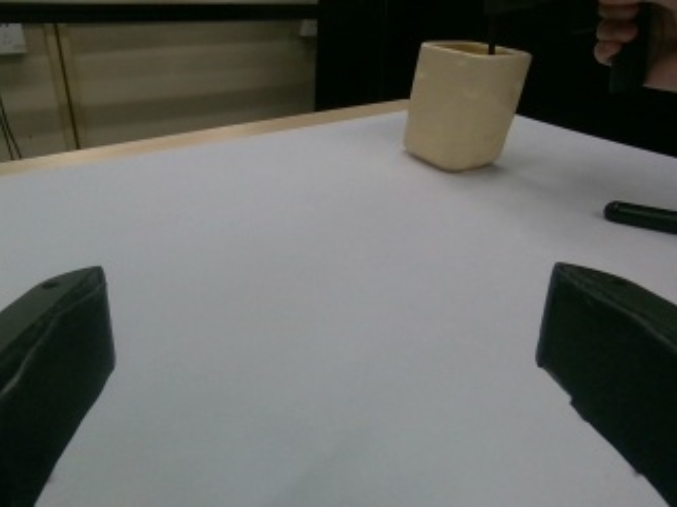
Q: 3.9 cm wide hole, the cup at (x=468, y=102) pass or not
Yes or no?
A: no
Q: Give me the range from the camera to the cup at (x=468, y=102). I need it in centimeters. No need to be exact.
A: approximately 41 cm
